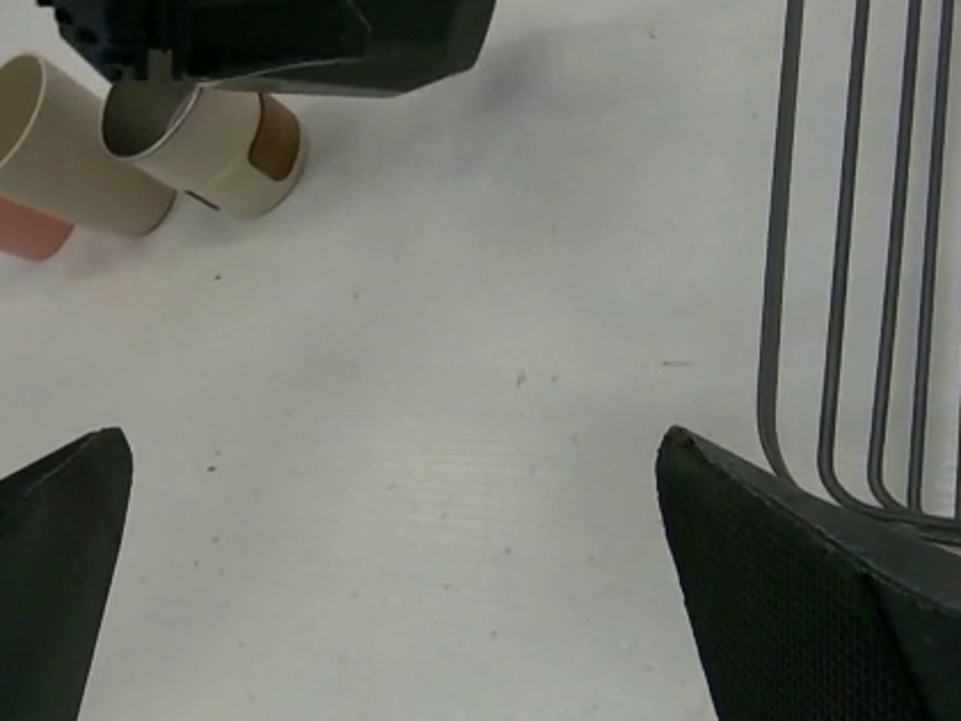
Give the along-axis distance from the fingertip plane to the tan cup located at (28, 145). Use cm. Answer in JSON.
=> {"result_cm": 27.4}
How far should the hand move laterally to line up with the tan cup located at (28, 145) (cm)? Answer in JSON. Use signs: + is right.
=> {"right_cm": -18.4}
